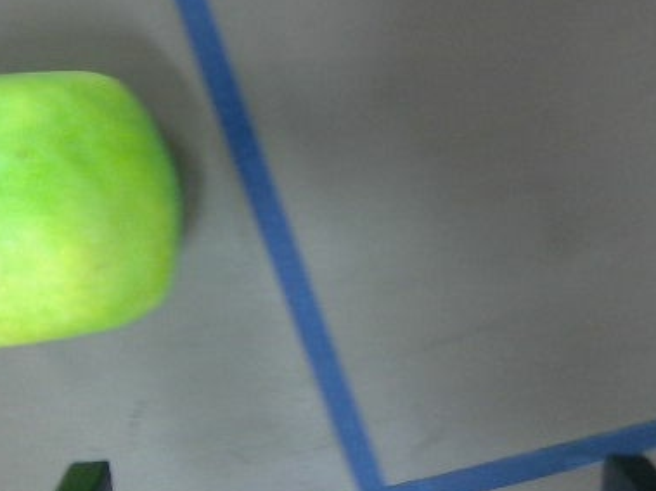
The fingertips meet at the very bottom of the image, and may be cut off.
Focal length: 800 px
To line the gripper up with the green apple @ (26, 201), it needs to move 8 centimeters to the left.
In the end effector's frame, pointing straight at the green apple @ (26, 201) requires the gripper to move up.
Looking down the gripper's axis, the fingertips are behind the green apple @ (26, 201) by 4 centimeters.
